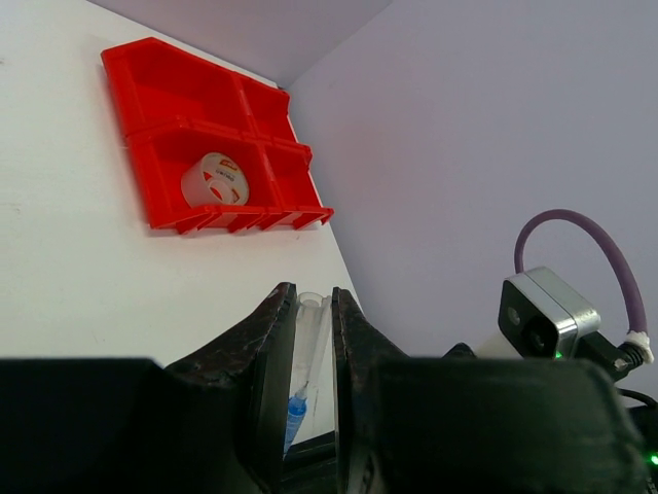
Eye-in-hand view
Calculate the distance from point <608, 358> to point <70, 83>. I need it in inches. Roughly 22.8 inches.
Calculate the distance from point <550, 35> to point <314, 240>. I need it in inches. Roughly 20.4 inches.
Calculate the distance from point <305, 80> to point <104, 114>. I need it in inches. Roughly 19.8 inches.
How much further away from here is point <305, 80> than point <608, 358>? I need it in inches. Roughly 28.3 inches.
